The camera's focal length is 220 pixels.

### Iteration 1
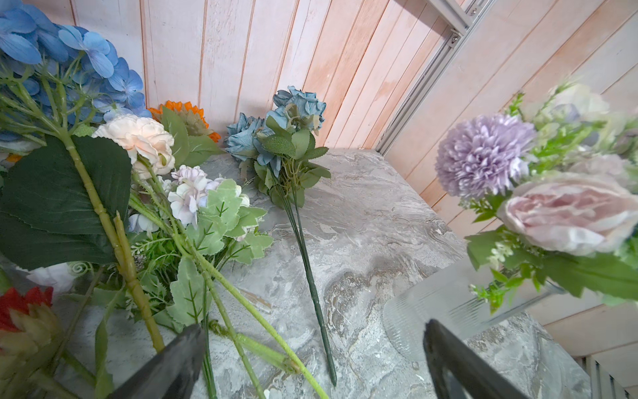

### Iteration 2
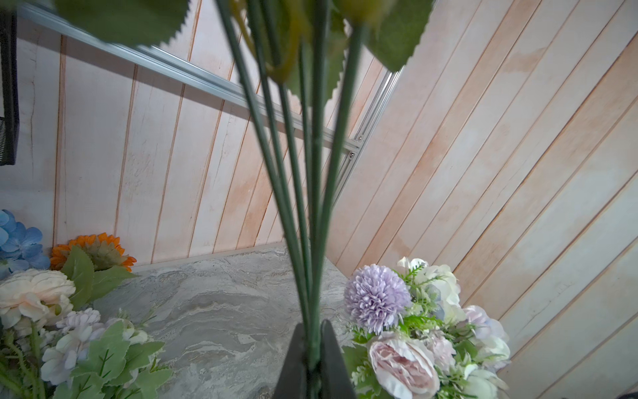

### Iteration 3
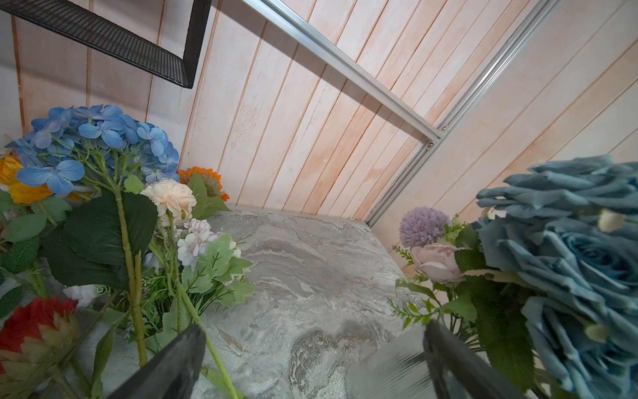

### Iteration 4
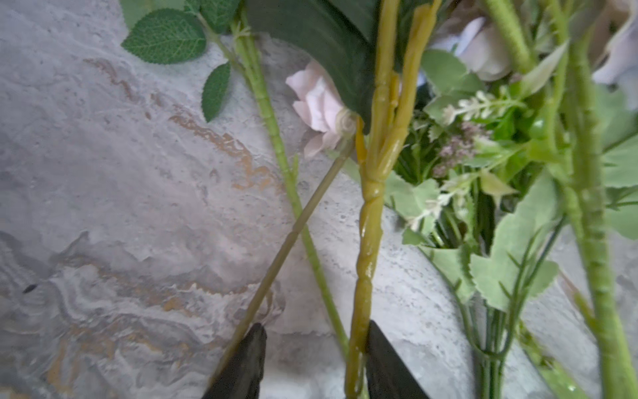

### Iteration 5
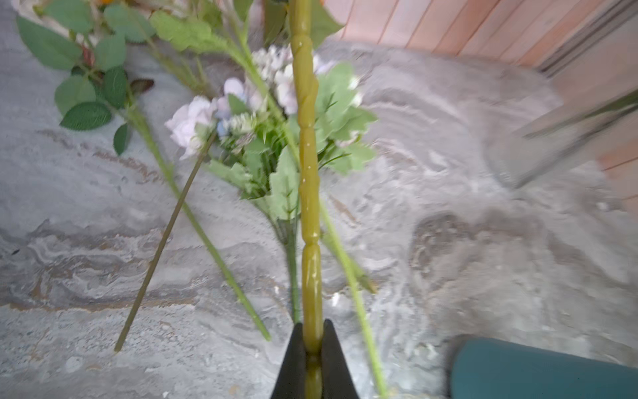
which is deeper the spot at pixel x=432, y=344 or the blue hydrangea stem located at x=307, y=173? spot at pixel x=432, y=344
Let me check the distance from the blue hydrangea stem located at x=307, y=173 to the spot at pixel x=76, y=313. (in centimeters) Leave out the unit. 23.1
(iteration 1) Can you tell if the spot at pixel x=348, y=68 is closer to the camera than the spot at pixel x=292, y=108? No
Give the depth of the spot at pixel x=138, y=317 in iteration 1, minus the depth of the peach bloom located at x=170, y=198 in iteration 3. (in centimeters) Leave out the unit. -11.5
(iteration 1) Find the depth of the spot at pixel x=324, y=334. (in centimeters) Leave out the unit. 27.8
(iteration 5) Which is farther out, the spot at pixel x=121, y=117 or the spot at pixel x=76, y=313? spot at pixel x=121, y=117
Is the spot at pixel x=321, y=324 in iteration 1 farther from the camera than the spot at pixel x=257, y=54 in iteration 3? No
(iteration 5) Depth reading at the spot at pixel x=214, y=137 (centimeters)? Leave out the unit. 23.1
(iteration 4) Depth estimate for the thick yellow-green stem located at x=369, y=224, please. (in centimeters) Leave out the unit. 8.0
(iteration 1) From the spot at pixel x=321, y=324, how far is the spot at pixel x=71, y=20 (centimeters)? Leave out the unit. 45.3
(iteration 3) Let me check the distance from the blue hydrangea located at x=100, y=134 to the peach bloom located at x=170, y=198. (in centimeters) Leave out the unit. 10.5
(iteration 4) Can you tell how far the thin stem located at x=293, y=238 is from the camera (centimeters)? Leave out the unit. 11.9
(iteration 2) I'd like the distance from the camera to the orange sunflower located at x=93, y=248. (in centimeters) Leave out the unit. 38.5
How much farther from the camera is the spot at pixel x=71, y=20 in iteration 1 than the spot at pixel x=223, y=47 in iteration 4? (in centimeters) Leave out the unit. 13.2
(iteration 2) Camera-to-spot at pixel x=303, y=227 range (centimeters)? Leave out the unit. 7.3
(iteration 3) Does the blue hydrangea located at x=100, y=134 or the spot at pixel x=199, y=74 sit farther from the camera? spot at pixel x=199, y=74
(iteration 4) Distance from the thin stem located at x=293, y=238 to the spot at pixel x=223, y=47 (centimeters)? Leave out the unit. 11.1
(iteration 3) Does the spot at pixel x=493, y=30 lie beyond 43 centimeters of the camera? Yes
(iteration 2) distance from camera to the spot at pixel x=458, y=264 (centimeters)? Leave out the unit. 64.0
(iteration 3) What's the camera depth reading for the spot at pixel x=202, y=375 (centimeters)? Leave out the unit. 28.3
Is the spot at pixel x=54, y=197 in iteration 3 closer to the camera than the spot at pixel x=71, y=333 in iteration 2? No
